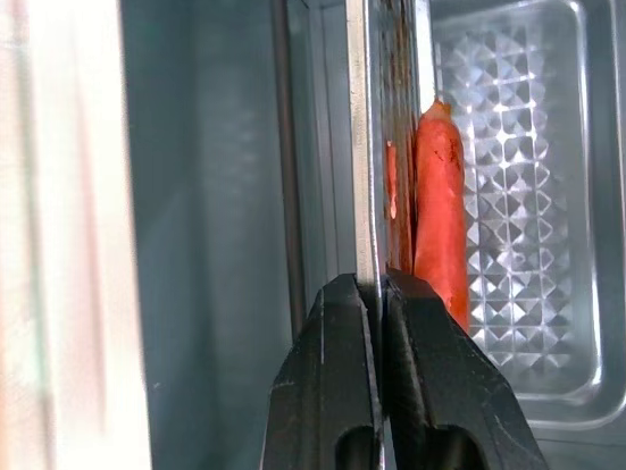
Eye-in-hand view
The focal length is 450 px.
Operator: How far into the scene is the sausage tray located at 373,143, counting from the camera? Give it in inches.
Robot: 3.3
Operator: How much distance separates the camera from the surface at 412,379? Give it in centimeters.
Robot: 6.4
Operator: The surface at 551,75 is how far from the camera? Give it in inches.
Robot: 10.3
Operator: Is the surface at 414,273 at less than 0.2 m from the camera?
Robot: Yes.
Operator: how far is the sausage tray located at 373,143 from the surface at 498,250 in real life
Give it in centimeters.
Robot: 22.2
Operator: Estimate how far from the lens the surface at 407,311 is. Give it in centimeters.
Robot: 7.3
